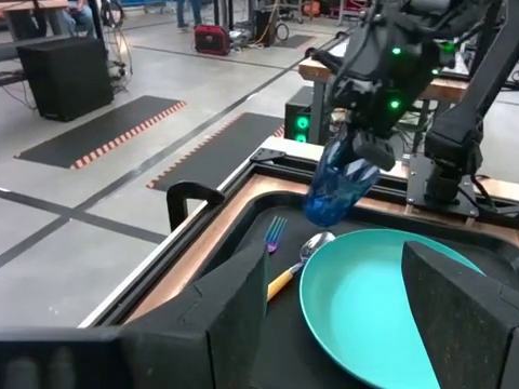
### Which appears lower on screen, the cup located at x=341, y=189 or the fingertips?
The fingertips are lower in the photo.

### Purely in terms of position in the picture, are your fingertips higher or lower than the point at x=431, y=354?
The fingertips are higher in the picture.

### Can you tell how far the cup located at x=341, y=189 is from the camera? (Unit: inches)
From the viewpoint of this photo, the cup located at x=341, y=189 is 19.0 inches away.

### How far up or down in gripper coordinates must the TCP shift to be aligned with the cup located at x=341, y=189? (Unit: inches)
For the arm to point straight at the cup located at x=341, y=189, its up/down shift in the gripper frame is 3.9 inches down.

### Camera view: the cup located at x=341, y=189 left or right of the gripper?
The side of the gripper that the cup located at x=341, y=189 is on is the right.

